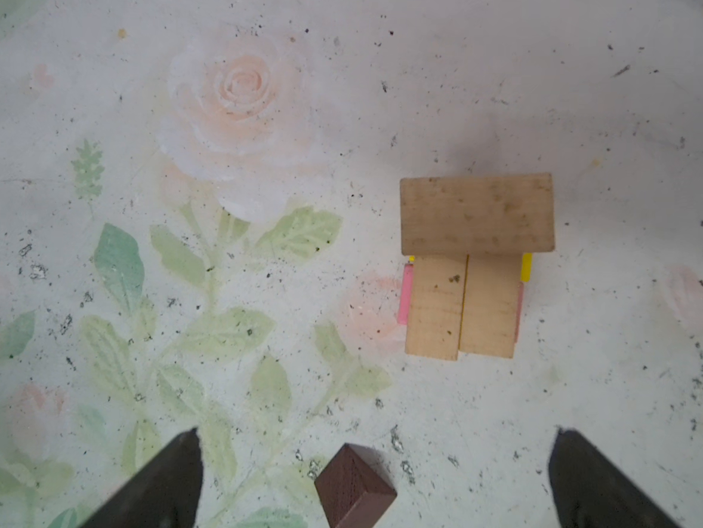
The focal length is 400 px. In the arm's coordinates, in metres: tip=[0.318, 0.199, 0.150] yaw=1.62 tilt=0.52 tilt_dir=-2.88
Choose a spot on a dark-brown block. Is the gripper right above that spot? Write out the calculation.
Dark-brown block: pixel (354, 491)
Spot straight below the gripper: (402, 328)
Gap right in the picture ≈ -0.025 m
Gap up in the picture ≈ -0.078 m
Picture right, in the arm's axes = (cos(yaw), sin(yaw)) = (cos(1.62), sin(1.62)) = (-0.049, 0.999)
Picture up, in the arm's axes = (-sin(yaw), cos(yaw)) = (-0.999, -0.049)
Move = gap right · picture right + gap up · picture up = -0.025 · (-0.049, 0.999) + (-0.078) · (-0.999, -0.049) = (0.079, -0.021) m
New position = tip + move = (0.318, 0.199) + (0.079, -0.021) = (0.397, 0.178) m
Distance to move = √(0.079² + (-0.021)²) = 0.082 m
Lined up (within 0.02 m)? 0.082 ≥ 0.02, so no
